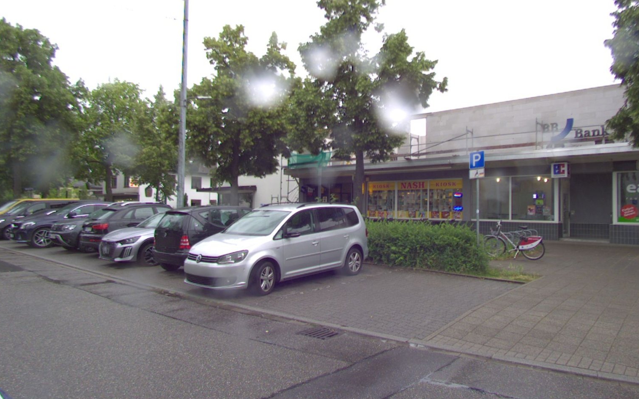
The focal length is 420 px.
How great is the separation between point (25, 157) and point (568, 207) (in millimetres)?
30966

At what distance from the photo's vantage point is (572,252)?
14.1 m

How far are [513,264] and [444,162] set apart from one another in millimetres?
10707

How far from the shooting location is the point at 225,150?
21.4m

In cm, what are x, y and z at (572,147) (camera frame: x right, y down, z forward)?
(1004, -201, 1625)

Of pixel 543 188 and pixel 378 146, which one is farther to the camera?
pixel 543 188

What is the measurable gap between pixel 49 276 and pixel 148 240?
2446mm

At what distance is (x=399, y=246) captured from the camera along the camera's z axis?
10.8 m

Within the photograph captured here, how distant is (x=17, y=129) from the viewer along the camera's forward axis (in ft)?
90.6

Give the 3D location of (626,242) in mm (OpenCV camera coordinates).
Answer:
(12199, 1661, 16146)

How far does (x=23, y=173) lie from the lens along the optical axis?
2981 centimetres

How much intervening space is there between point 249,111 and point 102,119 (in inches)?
766

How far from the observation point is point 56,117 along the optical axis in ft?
97.4

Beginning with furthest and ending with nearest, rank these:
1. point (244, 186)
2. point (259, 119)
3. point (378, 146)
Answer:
point (244, 186)
point (259, 119)
point (378, 146)

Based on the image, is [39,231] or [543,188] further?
[543,188]

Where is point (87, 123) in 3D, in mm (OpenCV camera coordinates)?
(-16101, -5169, 30178)

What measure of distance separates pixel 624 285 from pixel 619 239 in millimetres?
10262

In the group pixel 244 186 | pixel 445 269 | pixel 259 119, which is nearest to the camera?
pixel 445 269

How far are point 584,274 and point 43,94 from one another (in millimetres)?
29875

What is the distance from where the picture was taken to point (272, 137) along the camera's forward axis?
24109 mm

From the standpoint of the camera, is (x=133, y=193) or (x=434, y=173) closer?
(x=434, y=173)

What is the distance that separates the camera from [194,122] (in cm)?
2047

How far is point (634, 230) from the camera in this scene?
1598 cm
